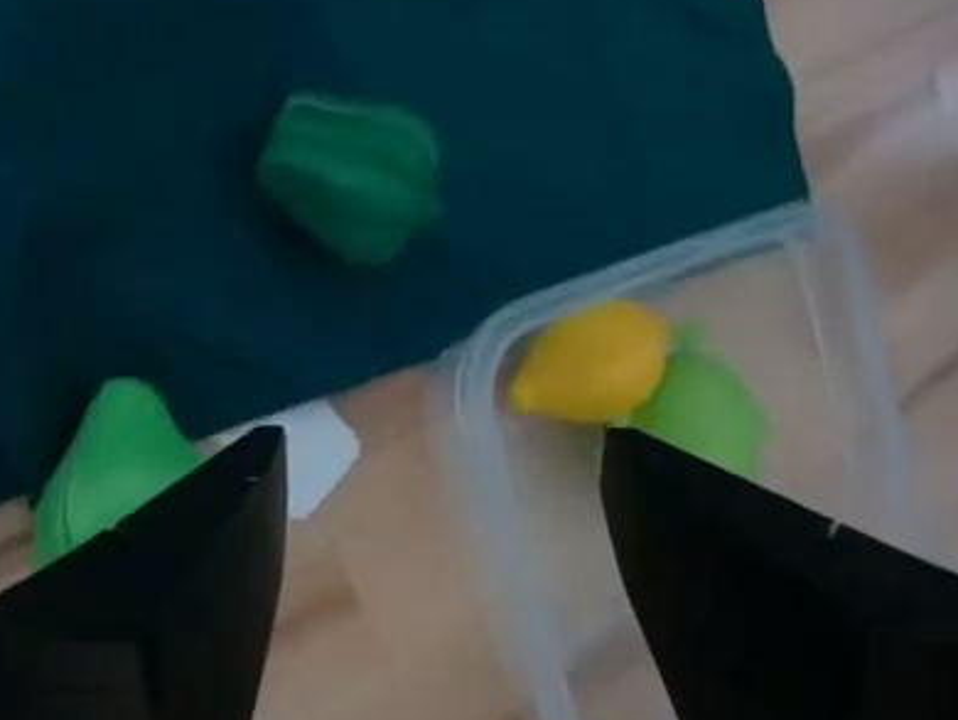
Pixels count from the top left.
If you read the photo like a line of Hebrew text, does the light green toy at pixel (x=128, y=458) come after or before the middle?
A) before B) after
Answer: B) after
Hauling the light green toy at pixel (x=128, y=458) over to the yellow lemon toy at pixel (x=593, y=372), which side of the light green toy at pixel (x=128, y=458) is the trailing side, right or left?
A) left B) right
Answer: A) left
